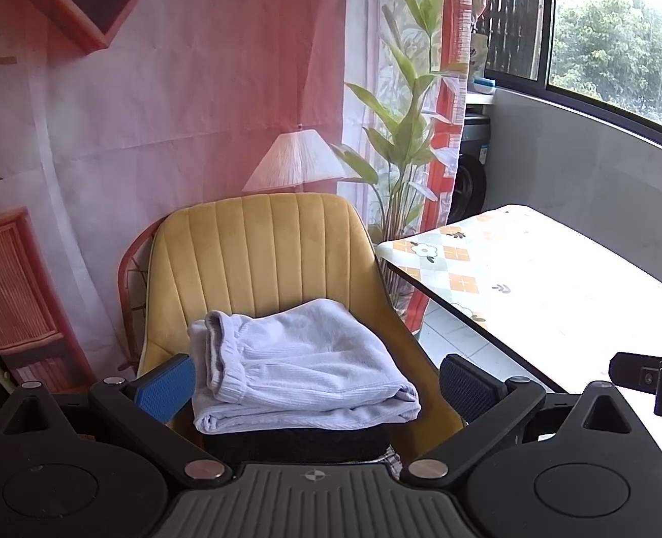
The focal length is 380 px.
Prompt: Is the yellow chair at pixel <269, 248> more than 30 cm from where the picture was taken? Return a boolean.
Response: True

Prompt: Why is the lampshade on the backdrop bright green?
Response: It's pale pinkish-cream, not green.

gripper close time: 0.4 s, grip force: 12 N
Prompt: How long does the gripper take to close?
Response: The gripper takes 0.4 s to close.

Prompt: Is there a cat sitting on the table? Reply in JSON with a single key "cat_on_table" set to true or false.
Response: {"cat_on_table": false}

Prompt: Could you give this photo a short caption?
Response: Folded clothes on a chair

